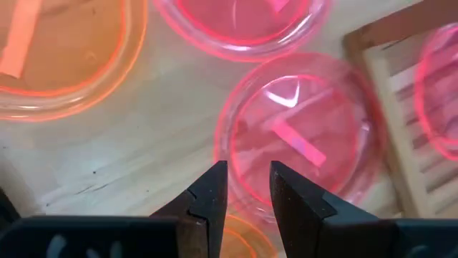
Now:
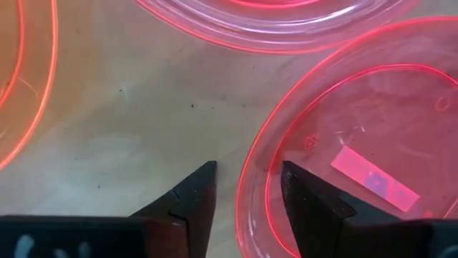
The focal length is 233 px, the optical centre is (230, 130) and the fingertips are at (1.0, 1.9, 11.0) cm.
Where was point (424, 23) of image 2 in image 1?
[312, 55]
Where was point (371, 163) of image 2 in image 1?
[295, 130]
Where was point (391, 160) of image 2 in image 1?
[307, 130]
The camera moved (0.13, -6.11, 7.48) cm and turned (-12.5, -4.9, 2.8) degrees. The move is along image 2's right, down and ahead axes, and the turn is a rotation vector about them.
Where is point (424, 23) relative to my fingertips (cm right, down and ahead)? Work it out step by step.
Match in image 1: (312, 55)
Lens distortion: small
Without the rotation = (312, 55) rotated by (12.5, 4.9, -2.8) degrees = (340, -16)
Parallax in x = 340 - 424 = -84 px
Pixels from centre = 340 - 230 = 110 px
Depth = (focal length * move right - pixels from centre * move ahead) / parallax = (233 * 0.13 - 110 * 7.48) / (-84) = (30.29 - 822.8) / (-84) = -792.51 / (-84) = 9.4 cm
Right of the camera ~ 8.0 cm
Down from the camera ~ -4.4 cm
From the fingertips = (right, down, depth) - fingertips = (8.0, -4.4, 9.4) - (1.0, 1.9, 11.0) = (7.0, -6.3, -1.6) cm
Between the fingers? no
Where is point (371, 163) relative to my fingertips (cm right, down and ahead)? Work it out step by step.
Match in image 1: (295, 130)
Lens distortion: small
Without the rotation = (295, 130) rotated by (12.5, 4.9, -2.8) degrees = (318, 74)
Parallax in y = 74 - 163 = -89 px
Pixels from centre = 74 - 130 = -56 px
Depth = (focal length * move down - pixels from centre * move ahead) / parallax = (233 * (-6.11) - (-56) * 7.48) / (-89) = (-1423.63 - (-418.88)) / (-89) = -1004.75 / (-89) = 11.3 cm
Right of the camera = (x - centre x) * depth / focal length = (371 - 230) * 11.3 / 233 = 6.8 cm
Down from the camera = (y - centre y) * depth / focal length = (163 - 130) * 11.3 / 233 = 1.6 cm
From the fingertips = (right, down, depth) - fingertips = (6.8, 1.6, 11.3) - (1.0, 1.9, 11.0) = (5.8, -0.3, 0.3) cm
Between the fingers? no
